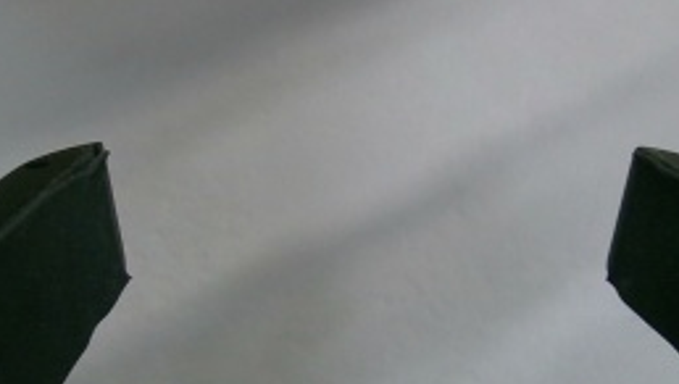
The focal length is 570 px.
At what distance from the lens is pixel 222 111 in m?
0.171

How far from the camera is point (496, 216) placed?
16.2 cm

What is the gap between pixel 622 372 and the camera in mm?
145

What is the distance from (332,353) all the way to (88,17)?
13.1 cm

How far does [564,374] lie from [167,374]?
0.101m

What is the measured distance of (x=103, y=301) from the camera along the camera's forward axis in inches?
3.45

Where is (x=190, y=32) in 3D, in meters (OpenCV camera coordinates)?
(-0.047, -0.050, 0.183)

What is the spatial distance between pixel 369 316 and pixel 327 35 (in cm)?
9.1

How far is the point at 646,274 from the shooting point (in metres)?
0.088

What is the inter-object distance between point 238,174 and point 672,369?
12.7cm

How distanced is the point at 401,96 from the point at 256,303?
77 millimetres

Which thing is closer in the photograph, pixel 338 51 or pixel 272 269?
pixel 272 269

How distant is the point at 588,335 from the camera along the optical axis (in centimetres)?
14.9

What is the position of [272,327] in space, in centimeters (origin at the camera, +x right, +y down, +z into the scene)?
(-1.7, 3.5, 14.5)

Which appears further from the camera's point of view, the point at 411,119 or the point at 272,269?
the point at 411,119

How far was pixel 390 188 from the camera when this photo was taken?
0.164 meters

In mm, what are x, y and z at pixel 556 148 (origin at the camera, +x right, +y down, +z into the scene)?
(65, -13, 172)

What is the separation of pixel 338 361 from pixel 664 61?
143 mm

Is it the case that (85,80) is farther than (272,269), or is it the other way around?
(85,80)

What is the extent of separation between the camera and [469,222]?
161mm

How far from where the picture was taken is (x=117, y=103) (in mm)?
170
